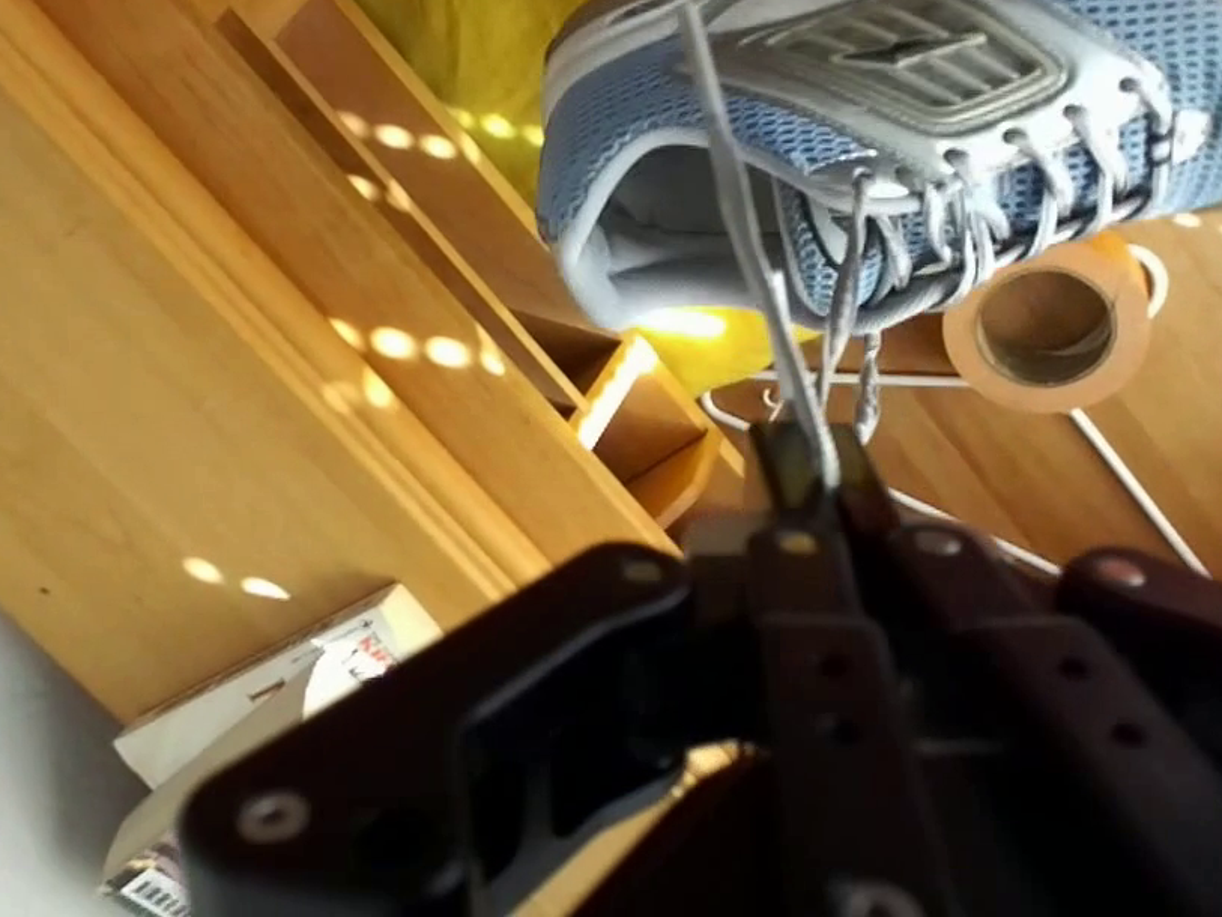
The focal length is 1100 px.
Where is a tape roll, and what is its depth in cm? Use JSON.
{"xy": [1045, 335], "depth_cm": 71.1}
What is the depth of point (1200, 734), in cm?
11.0
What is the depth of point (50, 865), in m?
0.492
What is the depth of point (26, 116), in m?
0.361
